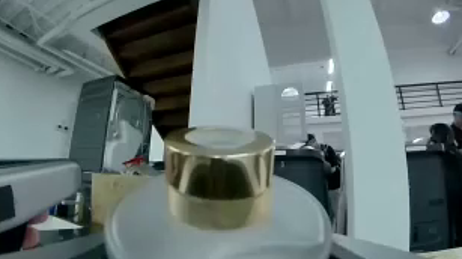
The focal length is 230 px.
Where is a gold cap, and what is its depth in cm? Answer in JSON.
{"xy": [215, 169], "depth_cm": 5.5}
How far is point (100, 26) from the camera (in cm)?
226.6
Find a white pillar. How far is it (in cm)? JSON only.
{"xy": [376, 169], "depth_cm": 75.4}
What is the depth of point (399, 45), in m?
5.109
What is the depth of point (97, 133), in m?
1.760
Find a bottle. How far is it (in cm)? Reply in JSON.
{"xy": [218, 250], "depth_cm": 5.4}
